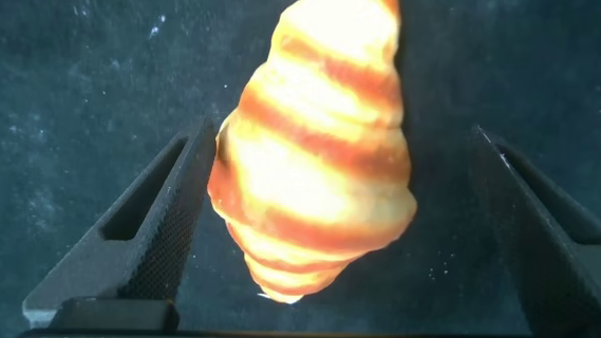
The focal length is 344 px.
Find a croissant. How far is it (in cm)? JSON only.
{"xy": [316, 137], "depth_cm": 11.1}
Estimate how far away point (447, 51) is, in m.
0.138
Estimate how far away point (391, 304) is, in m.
0.189
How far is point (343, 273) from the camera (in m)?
0.183
